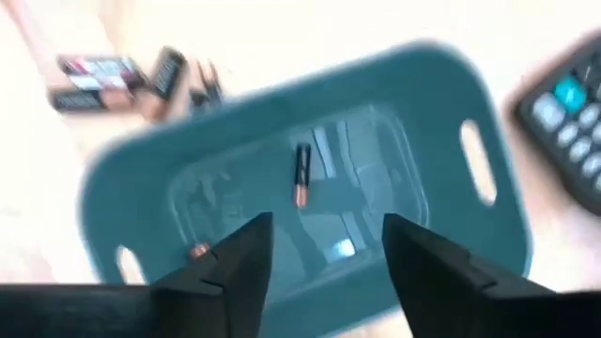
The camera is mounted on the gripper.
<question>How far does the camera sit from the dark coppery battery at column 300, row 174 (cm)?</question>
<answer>21.6cm from the camera.</answer>
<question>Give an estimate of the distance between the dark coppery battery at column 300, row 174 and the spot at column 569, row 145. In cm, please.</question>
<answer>Roughly 19.7cm.</answer>
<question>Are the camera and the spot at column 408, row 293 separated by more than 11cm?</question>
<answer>no</answer>
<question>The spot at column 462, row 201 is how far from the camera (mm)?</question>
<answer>Roughly 190mm from the viewpoint.</answer>
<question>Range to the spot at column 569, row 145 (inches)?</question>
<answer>8.6in or so.</answer>
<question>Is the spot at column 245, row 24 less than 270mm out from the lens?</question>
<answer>yes</answer>
